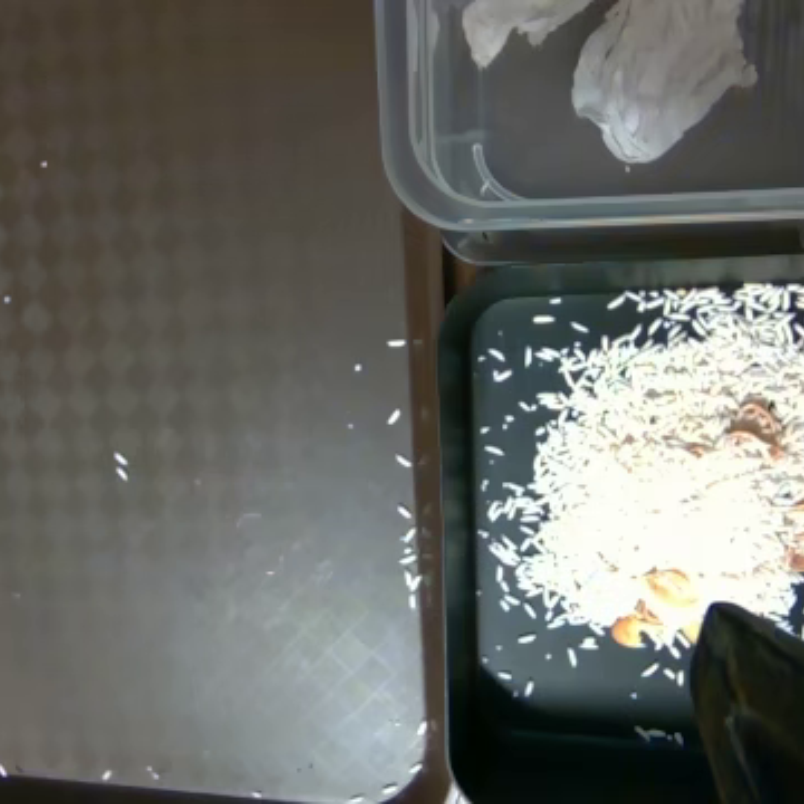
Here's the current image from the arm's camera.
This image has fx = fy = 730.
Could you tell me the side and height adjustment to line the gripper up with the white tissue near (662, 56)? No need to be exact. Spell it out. Right by ten centimetres, up by eight centimetres.
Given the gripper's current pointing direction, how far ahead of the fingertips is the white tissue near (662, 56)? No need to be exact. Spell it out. Seventeen centimetres.
